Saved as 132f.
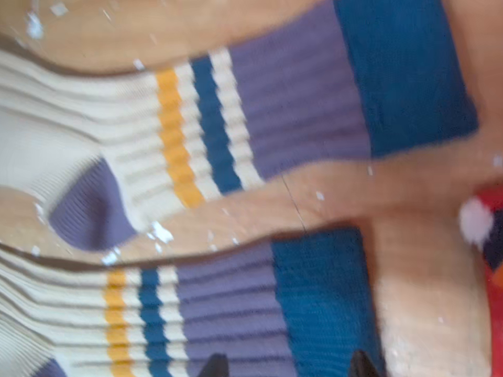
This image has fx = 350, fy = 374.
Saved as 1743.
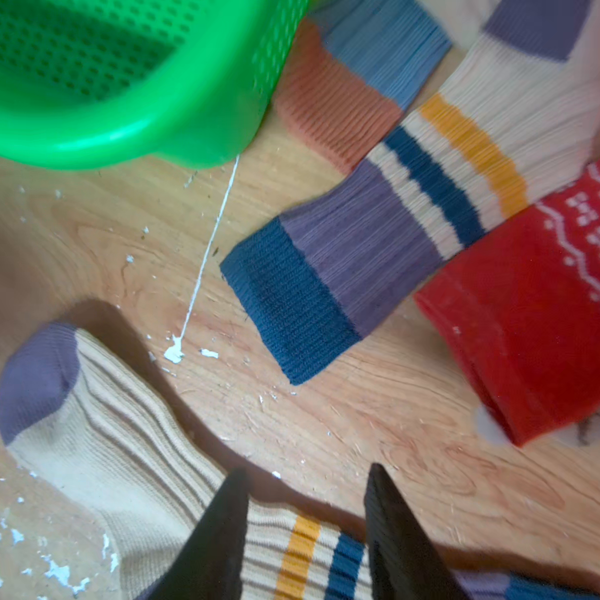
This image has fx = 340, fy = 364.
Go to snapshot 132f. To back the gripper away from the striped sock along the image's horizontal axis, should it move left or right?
Right.
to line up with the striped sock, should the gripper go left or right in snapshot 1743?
Right.
